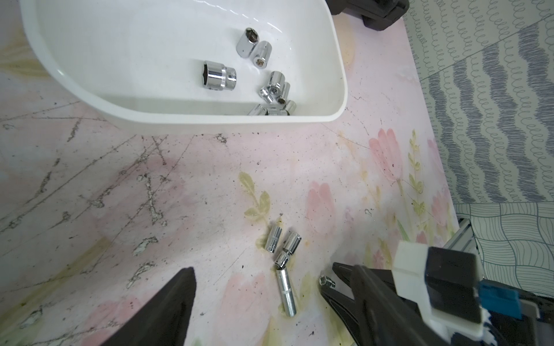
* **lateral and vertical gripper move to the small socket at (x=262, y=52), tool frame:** Left: 13 mm, then up: 100 mm
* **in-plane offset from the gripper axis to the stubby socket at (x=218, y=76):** Left: 57 mm, then up: 77 mm
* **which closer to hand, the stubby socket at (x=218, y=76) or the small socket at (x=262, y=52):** The stubby socket
